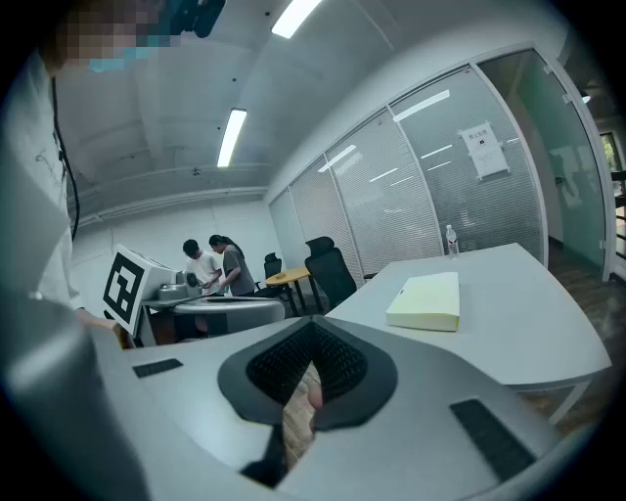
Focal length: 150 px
Estimate depth: the spot at x=313, y=112. Tell me briefly.
Roughly 6.1 feet from the viewpoint.
Work out how far the spot at x=346, y=173 is from the camera's viewpoint. Tell me briefly.
The camera is 6.1 feet from the spot at x=346, y=173.
Tell me the distance from the viewpoint to the spot at x=327, y=308. Tell me briefly.
7.5 feet.
At what distance from the camera does the spot at x=353, y=297 appear? Tell me briefly.
Around 2.6 feet.
how far the spot at x=206, y=203 from the spot at x=313, y=112
Tell me briefly.
About 9.6 feet apart.
Depth estimate for the spot at x=288, y=335, please. Tell me briefly.
Roughly 0.3 feet from the viewpoint.
Depth to the spot at x=206, y=203, please. Tell me briefly.
The depth is 9.5 feet.
